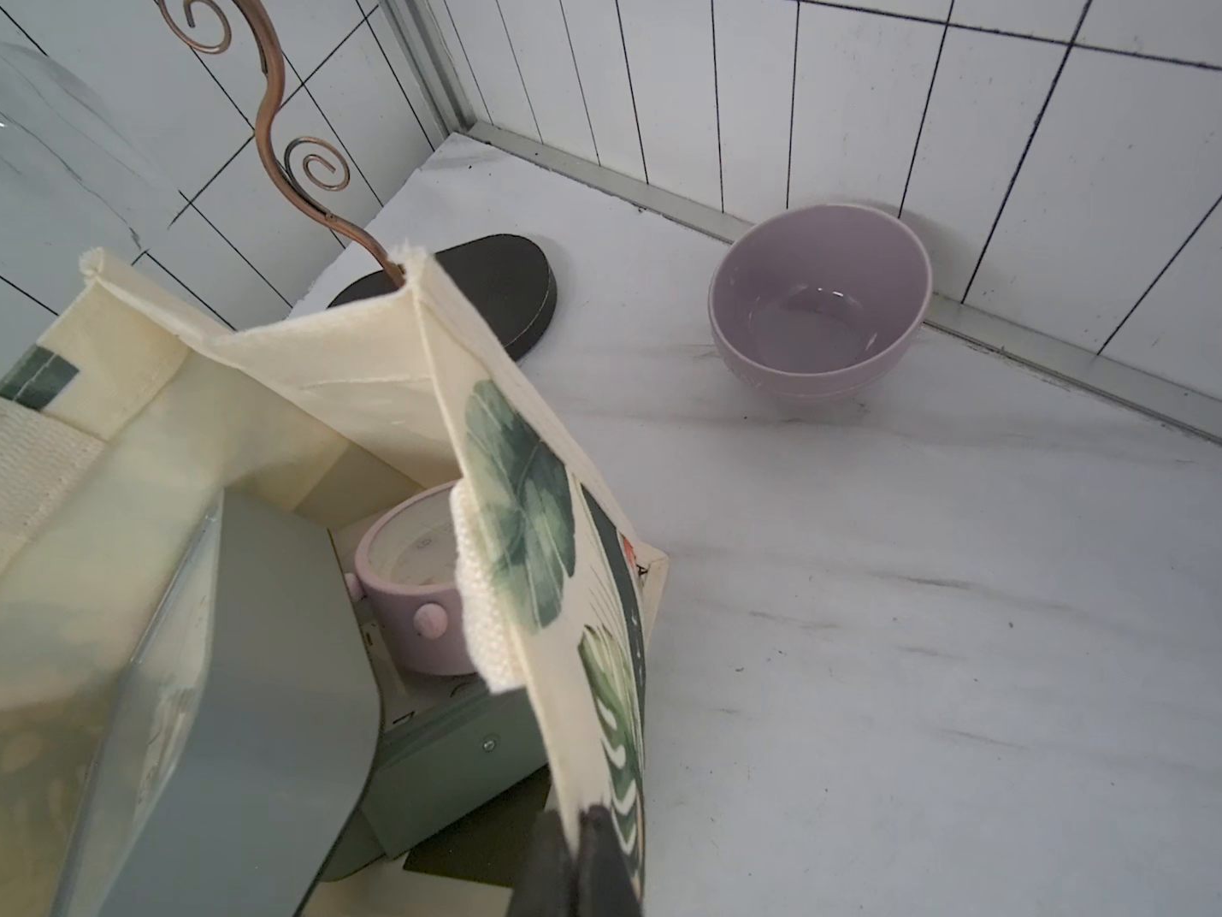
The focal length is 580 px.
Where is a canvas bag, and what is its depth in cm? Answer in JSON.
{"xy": [24, 604], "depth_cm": 19.5}
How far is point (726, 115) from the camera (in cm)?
39.2
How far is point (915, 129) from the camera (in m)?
0.317
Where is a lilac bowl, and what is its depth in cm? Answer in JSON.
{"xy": [822, 286], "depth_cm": 36.3}
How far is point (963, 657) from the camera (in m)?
0.288
